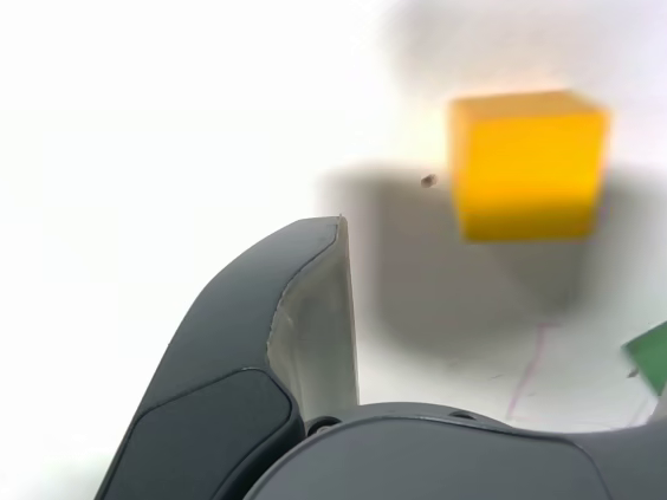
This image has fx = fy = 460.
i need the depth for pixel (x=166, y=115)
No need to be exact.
18 cm.
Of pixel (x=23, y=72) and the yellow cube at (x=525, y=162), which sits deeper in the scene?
Pixel (x=23, y=72).
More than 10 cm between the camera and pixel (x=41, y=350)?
Yes.
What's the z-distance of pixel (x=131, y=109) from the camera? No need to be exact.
18 cm.
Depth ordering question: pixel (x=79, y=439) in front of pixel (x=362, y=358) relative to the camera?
No.
